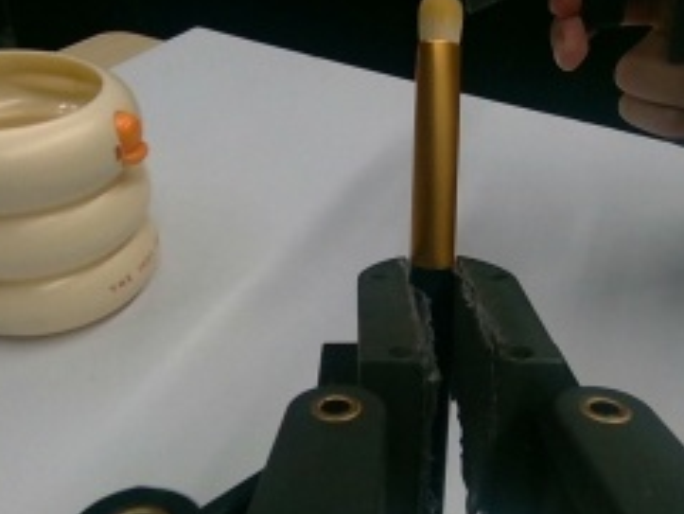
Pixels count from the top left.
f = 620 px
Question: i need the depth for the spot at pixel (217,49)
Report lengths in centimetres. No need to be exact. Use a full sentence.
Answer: The depth of the spot at pixel (217,49) is 56 centimetres.

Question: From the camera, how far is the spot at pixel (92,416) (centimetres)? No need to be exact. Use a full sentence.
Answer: In this image, the depth of the spot at pixel (92,416) is roughly 26 centimetres.

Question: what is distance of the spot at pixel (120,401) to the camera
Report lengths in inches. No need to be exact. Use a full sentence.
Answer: The camera sees the spot at pixel (120,401) at a depth of 10 inches.

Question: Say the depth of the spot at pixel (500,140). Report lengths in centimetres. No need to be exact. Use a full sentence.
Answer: From the viewpoint of this photo, the spot at pixel (500,140) is 48 centimetres away.

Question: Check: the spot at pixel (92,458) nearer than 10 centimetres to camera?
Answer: nope

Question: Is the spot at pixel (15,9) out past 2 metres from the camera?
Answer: nope

